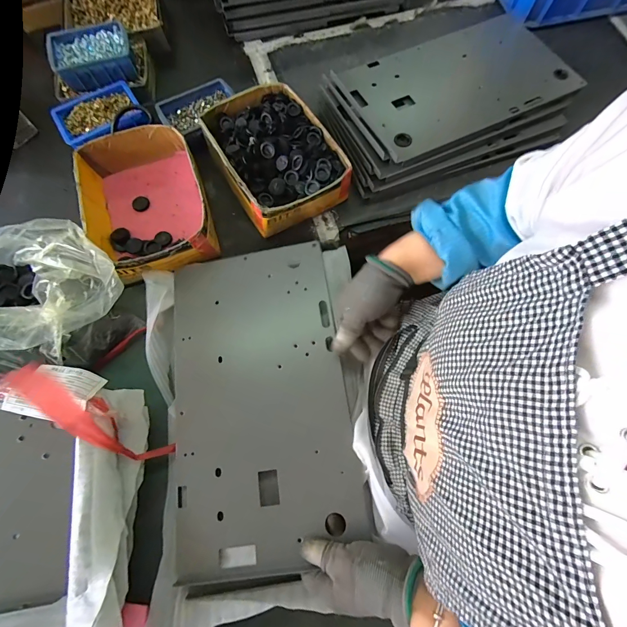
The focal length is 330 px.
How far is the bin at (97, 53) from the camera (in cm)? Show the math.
Opposite edges: (50, 67), (131, 46)
Real span ≈ 16.9 cm
Span in pixels = √((131 - 50)² + (67 - 46)²) = 84 px
Depth = focal length · real span / span in pixels = 330 · 16.9 / 84 = 66.4 cm
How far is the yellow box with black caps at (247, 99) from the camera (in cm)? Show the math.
Opposite edges: (242, 91), (314, 218)
Real span ≈ 26.5 cm
Span in pixels = √((314 - 242)² + (218 - 91)²) = 146 px
Depth = focal length · real span / span in pixels = 330 · 26.5 / 146 = 59.9 cm
